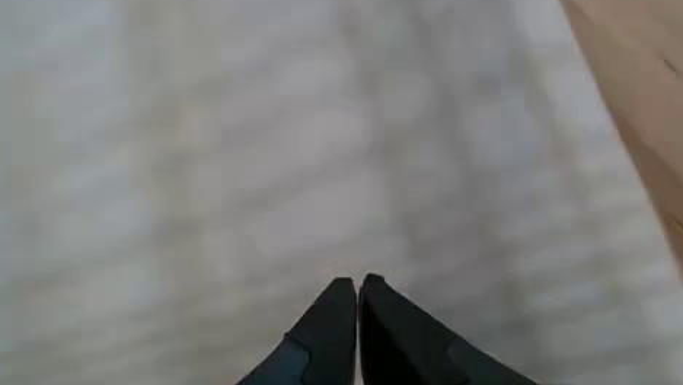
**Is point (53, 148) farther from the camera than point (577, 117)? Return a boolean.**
True

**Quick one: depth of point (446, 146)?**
11.9 centimetres from the camera.

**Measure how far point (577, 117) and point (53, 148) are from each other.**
Just about 15.8 centimetres.

